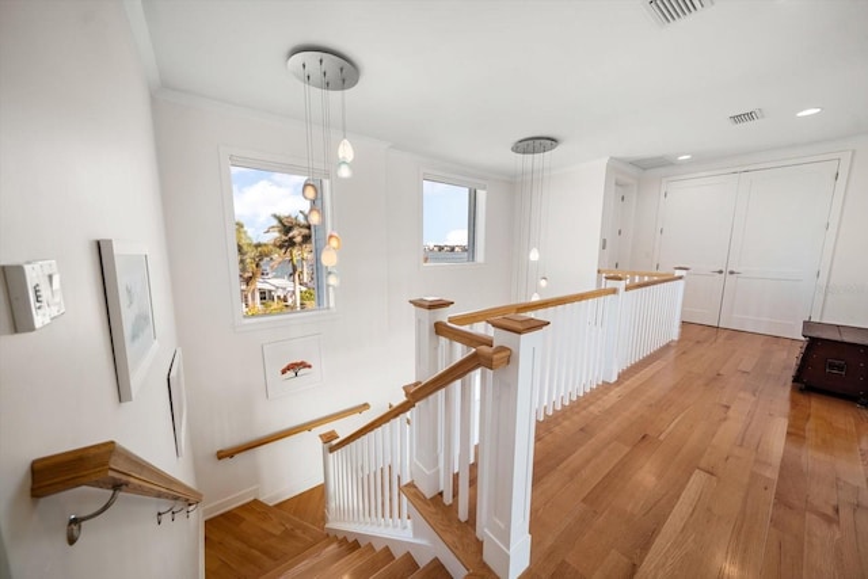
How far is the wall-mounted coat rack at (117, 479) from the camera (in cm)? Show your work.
Edge pixels: (30, 466), (202, 499)
True size ≈ 34.8 cm
Apparent size = √((202 − 30)² + (499 − 466)²) = 175 px
Focal length ≈ 300 px
Depth = focal length × true size ÷ apparent size = 300 × 34.8 ÷ 175 = 59.7 cm
